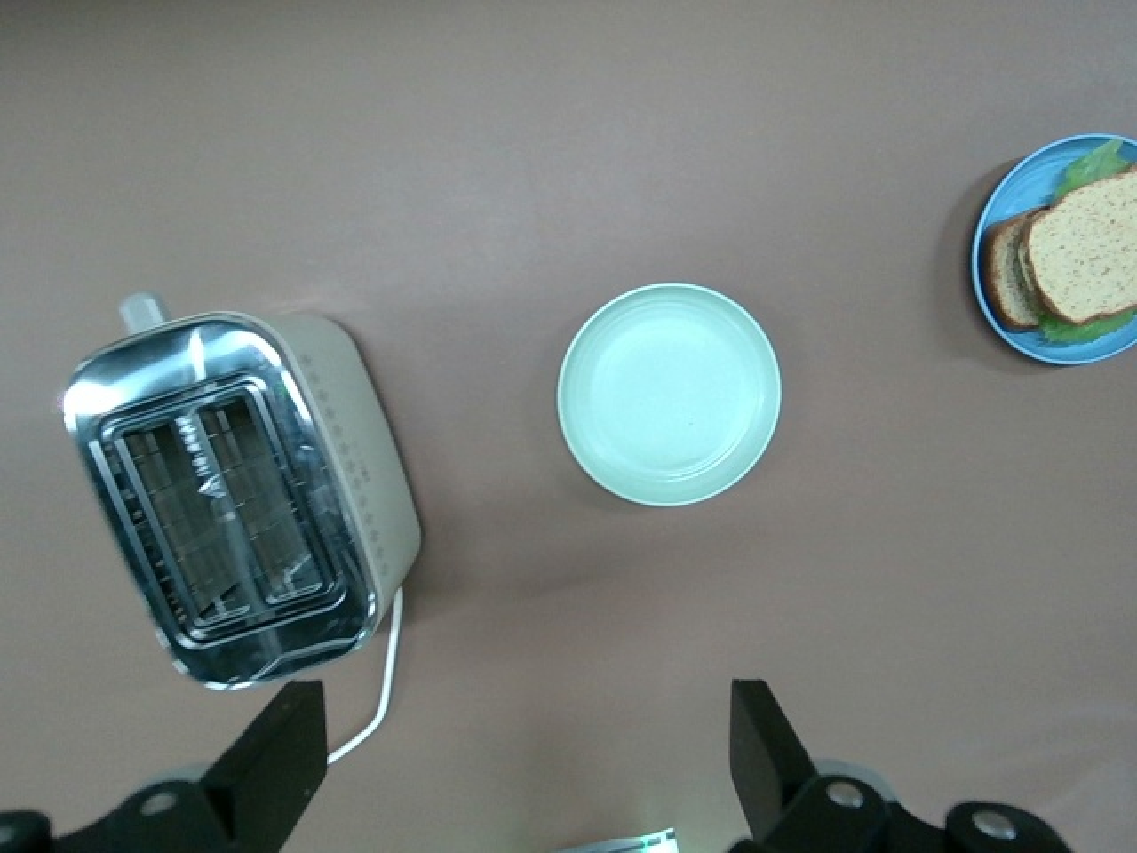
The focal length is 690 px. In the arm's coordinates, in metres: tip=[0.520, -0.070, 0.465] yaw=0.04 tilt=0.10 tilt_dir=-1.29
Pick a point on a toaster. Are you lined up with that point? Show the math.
Toaster: pixel (231, 434)
Going straight down, the gripper lands at: (549, 404)
Gap right in the picture: about -0.209 m
Gap up in the picture: about 0.010 m, after correcting for the viewing angle (in raw pixels, the point is below the landing spot)
Picture right, in the arm's axes = (cos(yaw), sin(yaw)) = (cos(0.04), sin(0.04)) = (0.999, 0.040)
Picture up, in the arm's axes = (-sin(yaw), cos(yaw)) = (-0.040, 0.999)
Move = gap right * picture right + gap up * picture up = -0.209 * (0.999, 0.040) + 0.010 * (-0.040, 0.999) = (-0.209, 0.002) m
Goal = tip + move = (0.520, -0.070) + (-0.209, 0.002) = (0.311, -0.068) m
Distance to move = sqrt((-0.209)^2 + 0.002^2) = 0.209 m
Lined up (within 0.02 m)? 0.209 >= 0.02, so no
